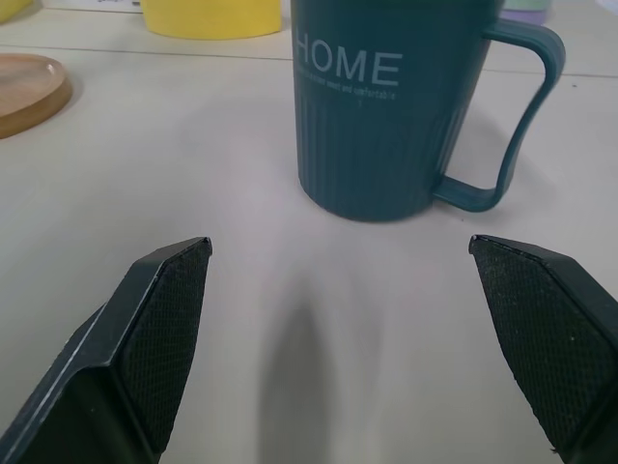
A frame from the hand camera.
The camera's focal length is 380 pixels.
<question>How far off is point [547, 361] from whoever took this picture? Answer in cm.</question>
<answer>7.0 centimeters</answer>
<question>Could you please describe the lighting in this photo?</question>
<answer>The lighting is soft and fairly even, with faint shadows and reflections on the pale surface.</answer>
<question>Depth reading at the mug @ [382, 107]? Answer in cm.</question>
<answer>13.5 centimeters</answer>
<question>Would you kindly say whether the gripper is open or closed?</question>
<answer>It is open</answer>
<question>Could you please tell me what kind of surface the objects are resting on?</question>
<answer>A plain whitish tabletop</answer>
